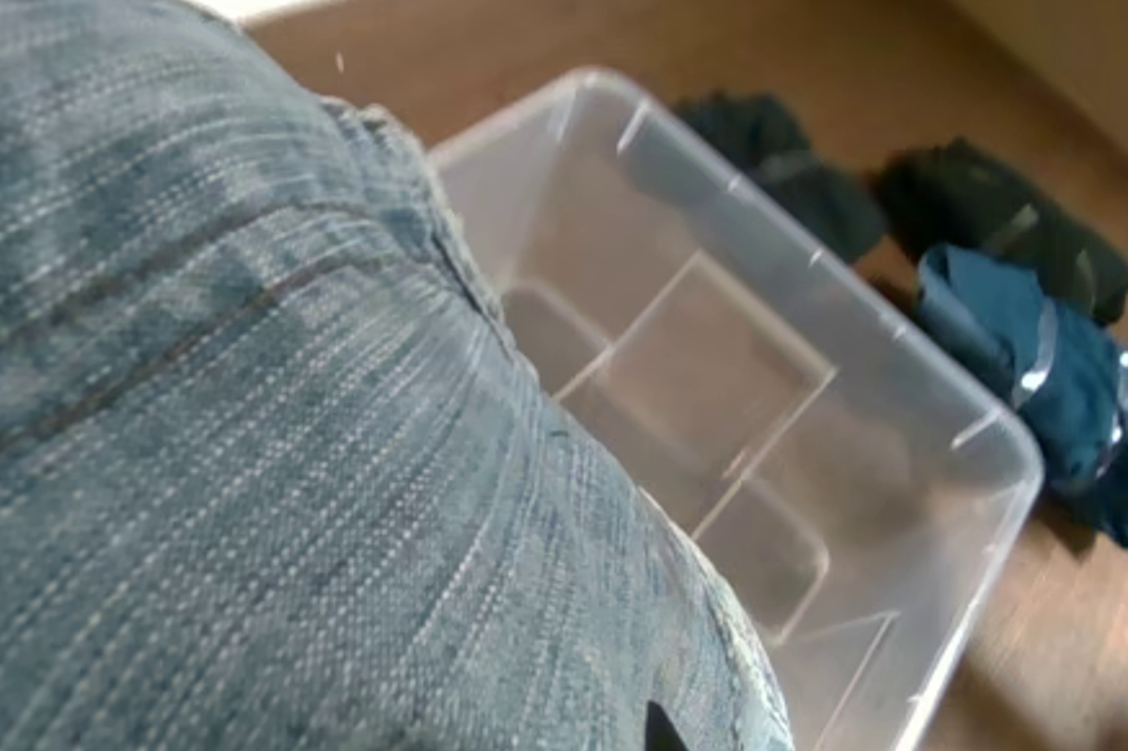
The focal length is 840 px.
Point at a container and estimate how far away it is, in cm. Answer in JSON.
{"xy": [814, 440], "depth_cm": 46.6}
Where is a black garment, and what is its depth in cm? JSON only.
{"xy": [744, 125], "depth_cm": 60.0}
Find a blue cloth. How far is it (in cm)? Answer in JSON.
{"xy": [984, 303], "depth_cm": 52.0}
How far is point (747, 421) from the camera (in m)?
0.509
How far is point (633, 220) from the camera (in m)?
0.425
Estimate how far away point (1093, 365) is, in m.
0.533
